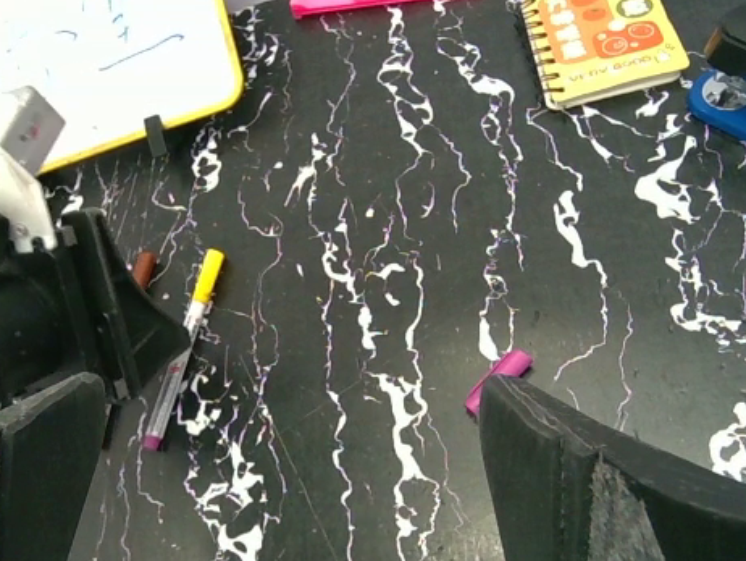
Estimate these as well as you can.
Q1. If the magenta-purple pen cap at (x=515, y=361) and the yellow cap at (x=215, y=259) exchange spots in this image, where does the yellow cap at (x=215, y=259) sit relative to the magenta-purple pen cap at (x=515, y=361), left or right?
A1. right

Q2. In a coordinate system for this image where y increases upward, would the yellow cap at (x=215, y=259) get a higher y value than the magenta-purple pen cap at (x=515, y=361)?
A2. yes

Q3. From this camera angle, which side of the magenta-purple pen cap at (x=515, y=361) should you avoid searching to find the yellow cap at (x=215, y=259): left or right?
A3. right

Q4. If objects were handed over in order from the top of the image to the bottom, which of the yellow cap at (x=215, y=259) or the magenta-purple pen cap at (x=515, y=361) would be handed over first?
A4. the yellow cap

